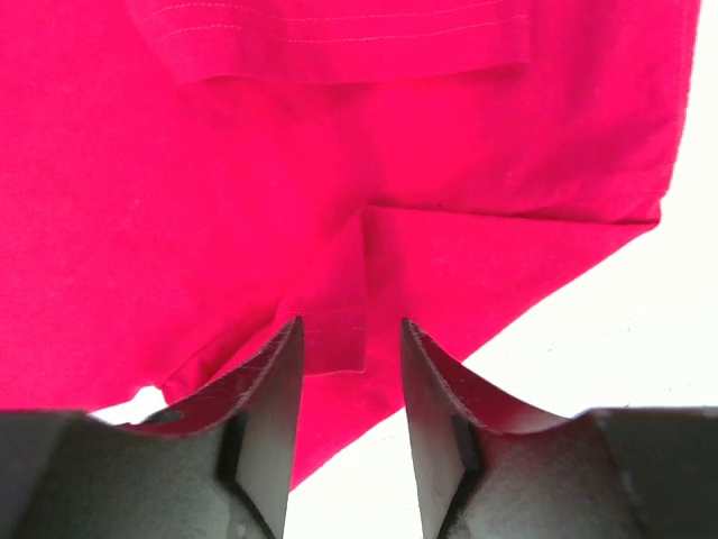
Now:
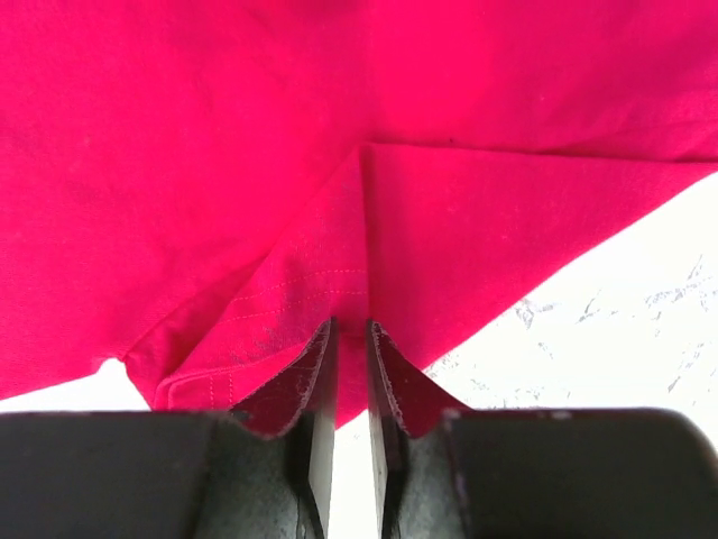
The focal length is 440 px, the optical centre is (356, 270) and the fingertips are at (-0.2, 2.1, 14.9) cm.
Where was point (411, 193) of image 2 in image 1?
[406, 247]
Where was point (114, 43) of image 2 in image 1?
[165, 124]
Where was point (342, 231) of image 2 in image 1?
[346, 278]
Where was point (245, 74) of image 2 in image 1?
[271, 149]
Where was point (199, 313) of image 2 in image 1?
[226, 347]
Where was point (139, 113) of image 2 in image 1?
[181, 180]
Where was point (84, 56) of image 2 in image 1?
[138, 134]
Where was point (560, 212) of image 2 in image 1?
[528, 263]
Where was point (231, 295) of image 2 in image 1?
[252, 332]
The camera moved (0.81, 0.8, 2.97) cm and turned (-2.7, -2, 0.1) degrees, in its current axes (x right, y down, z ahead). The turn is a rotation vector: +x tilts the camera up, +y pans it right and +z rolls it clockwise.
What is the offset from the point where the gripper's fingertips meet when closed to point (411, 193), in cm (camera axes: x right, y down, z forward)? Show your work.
Same point in image 1: (406, 247)
Lens distortion: small
Without the rotation = (406, 247) rotated by (2.7, 2, -0.1) degrees = (422, 226)
Shift in y = 226 − 193 = 33 px
Pixels from centre = 226 − 270 = -44 px
Depth = (focal length × move down − pixels from centre × move ahead) / shift = (440 × 0.8 − (-44) × 2.97) / 33 = (352 − (-130.68)) / 33 = 482.68 / 33 = 14.6 cm
Right of the camera = (x − centre x) × depth / focal length = (411 − 356) × 14.6 / 440 = 1.8 cm
Down from the camera = (y − centre y) × depth / focal length = (193 − 270) × 14.6 / 440 = -2.6 cm
From the fingertips = (right, down, depth) − fingertips = (1.8, -2.6, 14.6) − (-0.2, 2.1, 14.9) = (2.0, -4.7, -0.3) cm
Is that point where the fingertips would close? no
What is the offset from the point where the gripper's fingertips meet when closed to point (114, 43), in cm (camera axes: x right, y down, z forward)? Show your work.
Same point in image 1: (165, 124)
Lens distortion: small
Without the rotation = (165, 124) rotated by (2.7, 2, -0.1) degrees = (180, 103)
Shift in x = 180 − 114 = 66 px
Pixels from centre = 180 − 356 = -176 px
Depth = (focal length × move right − pixels from centre × move ahead) / shift = (440 × 0.81 − (-176) × 2.97) / 66 = (356.4 − (-522.72)) / 66 = 879.12 / 66 = 13.3 cm
Right of the camera ≈ -7.4 cm
Down from the camera ≈ -7.0 cm
From the fingertips = (right, down, depth) − fingertips = (-7.4, -7.0, 13.3) − (-0.2, 2.1, 14.9) = (-7.2, -9.1, -1.6) cm
Is that point where the fingertips would close? no
